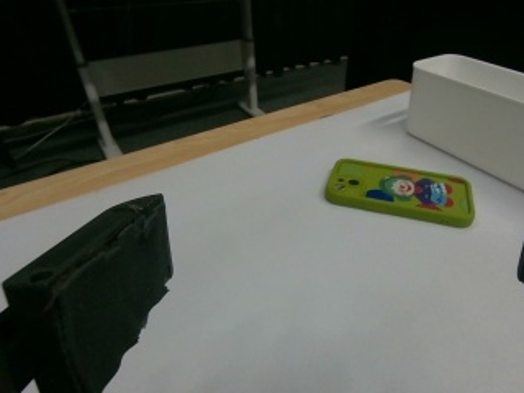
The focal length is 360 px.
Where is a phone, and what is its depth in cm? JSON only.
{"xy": [387, 189], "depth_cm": 37.6}
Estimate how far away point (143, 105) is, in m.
2.006
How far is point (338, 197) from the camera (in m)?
0.364
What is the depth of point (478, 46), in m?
1.082
